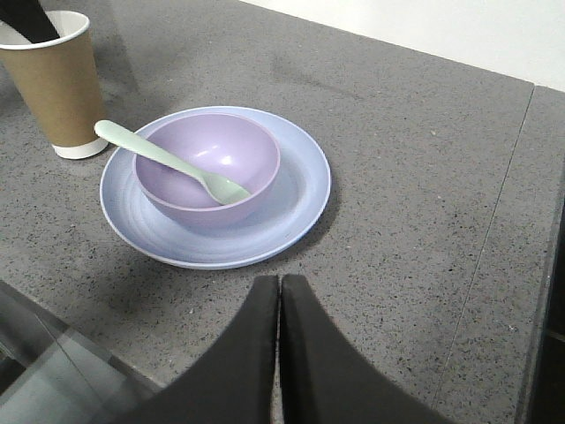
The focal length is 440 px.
Prompt: Figure out whether pixel (249, 317) or pixel (528, 113) is nearer the camera.
Response: pixel (249, 317)

Prompt: Which is closer to where the photo was taken from, pixel (311, 391) or pixel (362, 246)?
Response: pixel (311, 391)

Prompt: Checking: how far is pixel (477, 63) from my camera right now? Measure in m.
Response: around 0.638 meters

Prompt: Say which is nearer to the lens: pixel (387, 219) or pixel (180, 363).
Response: pixel (180, 363)

Prompt: I'm wondering how far pixel (528, 113) is from pixel (249, 317). Measure in m.
Response: around 0.586 meters

